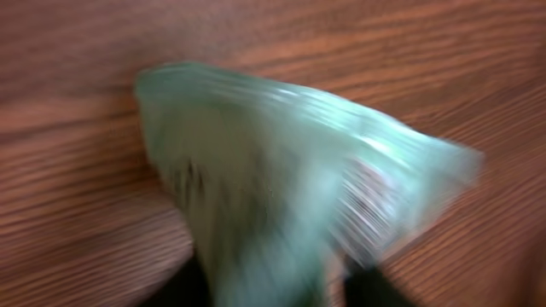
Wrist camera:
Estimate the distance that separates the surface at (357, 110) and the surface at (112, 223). approx. 0.162m
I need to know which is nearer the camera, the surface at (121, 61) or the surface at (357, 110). the surface at (121, 61)
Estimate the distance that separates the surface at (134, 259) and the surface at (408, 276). approx. 0.212m
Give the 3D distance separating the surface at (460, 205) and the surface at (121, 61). approx. 0.268m
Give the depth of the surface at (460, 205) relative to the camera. approx. 0.233m
